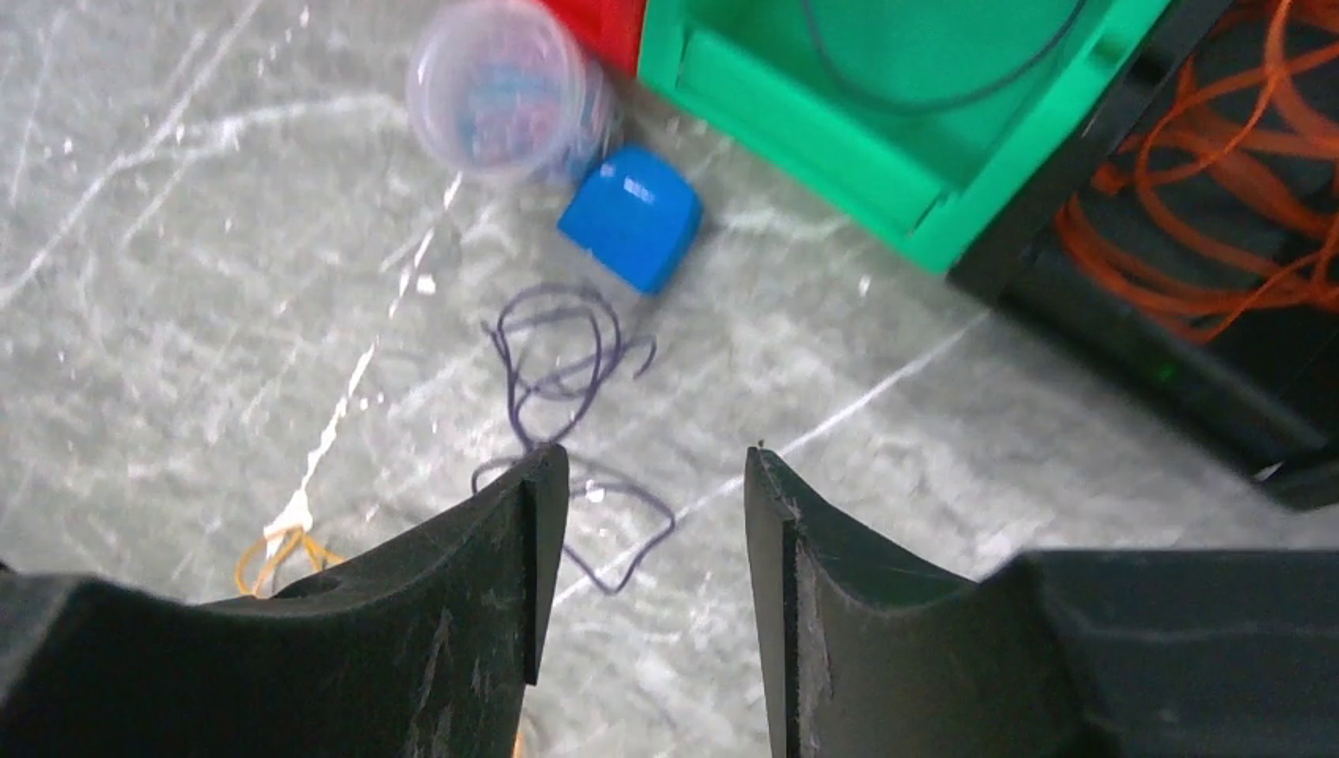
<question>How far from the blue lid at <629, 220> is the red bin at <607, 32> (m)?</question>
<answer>About 0.061 meters, straight-line.</answer>
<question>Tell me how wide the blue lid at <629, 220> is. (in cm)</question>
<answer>I'd put it at 4.4 centimeters.</answer>
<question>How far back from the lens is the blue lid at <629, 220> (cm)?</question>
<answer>Its depth is about 24.4 centimeters.</answer>
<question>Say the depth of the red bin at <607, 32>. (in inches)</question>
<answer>Maybe 8.8 inches.</answer>
